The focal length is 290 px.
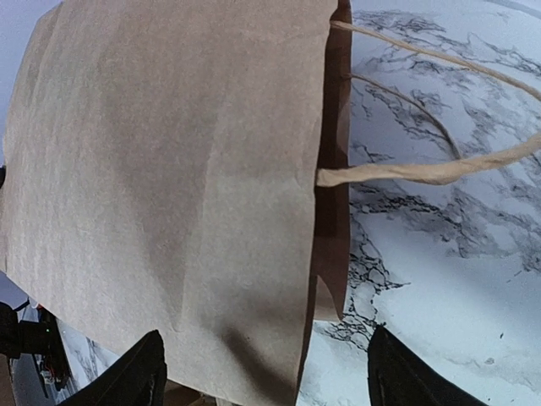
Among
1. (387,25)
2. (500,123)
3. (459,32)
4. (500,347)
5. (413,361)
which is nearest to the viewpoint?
(413,361)

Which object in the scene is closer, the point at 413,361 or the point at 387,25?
the point at 413,361

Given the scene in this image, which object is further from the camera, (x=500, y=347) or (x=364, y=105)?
(x=364, y=105)

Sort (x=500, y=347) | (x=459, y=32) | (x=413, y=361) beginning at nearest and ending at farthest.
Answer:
(x=413, y=361) → (x=500, y=347) → (x=459, y=32)

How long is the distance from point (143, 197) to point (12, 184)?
0.555 feet

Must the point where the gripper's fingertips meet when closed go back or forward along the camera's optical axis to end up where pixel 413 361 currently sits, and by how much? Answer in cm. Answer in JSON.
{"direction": "back", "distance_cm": 2.6}

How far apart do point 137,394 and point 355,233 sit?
0.167 metres

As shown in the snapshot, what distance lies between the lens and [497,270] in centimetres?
13.6

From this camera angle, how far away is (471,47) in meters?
0.183

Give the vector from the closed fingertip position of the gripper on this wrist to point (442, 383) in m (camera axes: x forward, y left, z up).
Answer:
(-0.038, -0.045, 0.004)

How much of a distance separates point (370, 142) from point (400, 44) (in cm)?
10.8

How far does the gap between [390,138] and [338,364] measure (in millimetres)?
167

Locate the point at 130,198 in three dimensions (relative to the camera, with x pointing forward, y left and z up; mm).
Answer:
(138, 68, 1)

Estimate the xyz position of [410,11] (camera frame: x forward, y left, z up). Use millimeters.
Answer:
(226, -148, 191)

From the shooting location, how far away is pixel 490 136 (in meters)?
0.160

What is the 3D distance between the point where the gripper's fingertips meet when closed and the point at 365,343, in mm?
107

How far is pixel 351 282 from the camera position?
18.7cm

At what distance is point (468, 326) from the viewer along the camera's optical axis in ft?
0.446

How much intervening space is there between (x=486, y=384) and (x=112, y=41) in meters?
0.322

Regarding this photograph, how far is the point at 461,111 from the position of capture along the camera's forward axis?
6.97 inches

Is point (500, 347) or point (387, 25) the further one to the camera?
point (387, 25)

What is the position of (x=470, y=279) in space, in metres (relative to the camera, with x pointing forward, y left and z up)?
(0.145, -0.128, -0.049)

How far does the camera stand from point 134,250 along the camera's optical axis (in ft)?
0.443

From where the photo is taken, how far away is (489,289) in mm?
136

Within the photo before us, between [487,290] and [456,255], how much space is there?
0.101 feet

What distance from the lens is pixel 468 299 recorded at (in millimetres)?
141

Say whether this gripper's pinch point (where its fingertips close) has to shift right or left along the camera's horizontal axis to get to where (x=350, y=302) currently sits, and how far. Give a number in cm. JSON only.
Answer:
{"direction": "right", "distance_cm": 5.7}
